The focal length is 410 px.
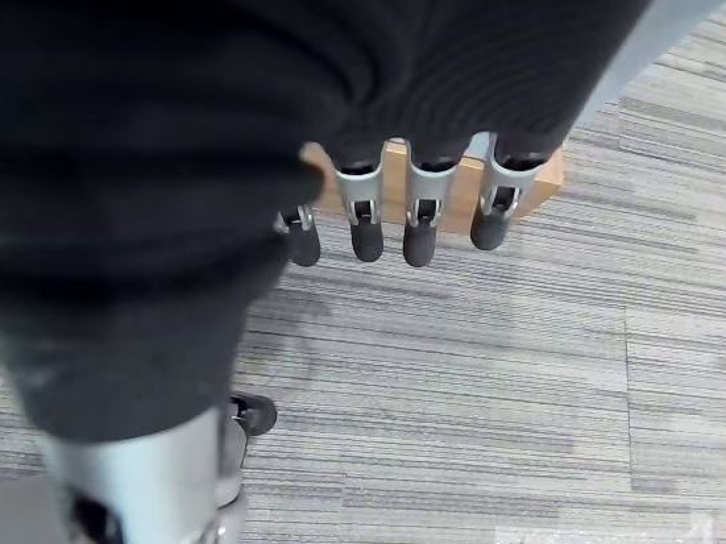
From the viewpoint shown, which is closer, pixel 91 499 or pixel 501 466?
pixel 91 499

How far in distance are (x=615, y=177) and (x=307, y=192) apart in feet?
3.090

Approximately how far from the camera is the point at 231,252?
62mm

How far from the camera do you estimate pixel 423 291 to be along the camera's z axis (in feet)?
2.276

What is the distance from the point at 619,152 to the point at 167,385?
3.279 feet

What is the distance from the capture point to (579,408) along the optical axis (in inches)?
26.68

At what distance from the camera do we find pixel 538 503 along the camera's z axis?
2.024ft

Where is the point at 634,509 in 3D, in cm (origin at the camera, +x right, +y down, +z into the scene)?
(43.7, 38.2, 64.0)

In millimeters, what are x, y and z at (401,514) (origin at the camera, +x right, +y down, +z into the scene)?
(56, 353, 578)

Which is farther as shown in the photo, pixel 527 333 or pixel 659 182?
pixel 659 182

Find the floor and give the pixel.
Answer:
[593, 406]

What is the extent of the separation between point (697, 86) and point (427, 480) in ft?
3.411

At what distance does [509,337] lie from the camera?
2.282ft

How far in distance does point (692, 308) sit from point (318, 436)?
2.394 ft

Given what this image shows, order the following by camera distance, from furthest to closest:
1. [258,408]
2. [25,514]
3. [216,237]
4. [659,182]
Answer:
[659,182] > [258,408] > [25,514] > [216,237]

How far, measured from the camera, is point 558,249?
766mm

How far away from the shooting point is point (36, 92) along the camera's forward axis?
0.145ft

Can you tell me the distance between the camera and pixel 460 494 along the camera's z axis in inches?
23.68
